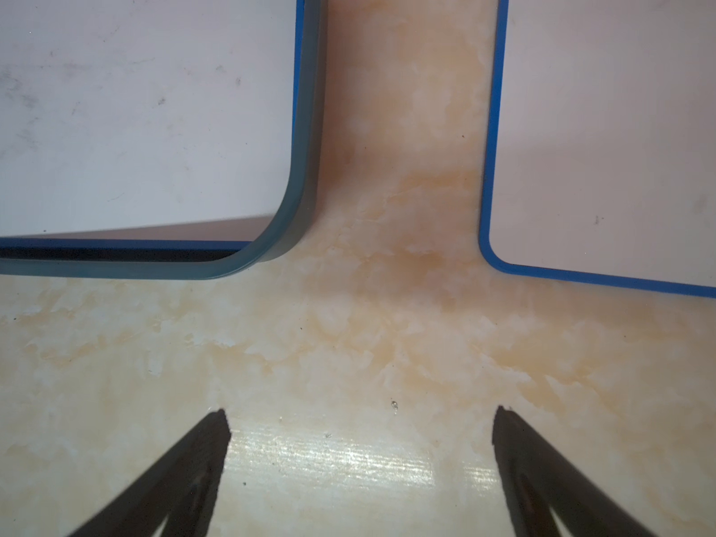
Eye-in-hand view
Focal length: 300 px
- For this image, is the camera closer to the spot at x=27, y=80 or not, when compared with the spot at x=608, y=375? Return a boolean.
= False
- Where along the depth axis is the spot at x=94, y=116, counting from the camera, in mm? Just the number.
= 210
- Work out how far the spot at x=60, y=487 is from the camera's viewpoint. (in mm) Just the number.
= 223
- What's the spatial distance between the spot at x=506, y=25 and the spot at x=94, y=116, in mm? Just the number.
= 294
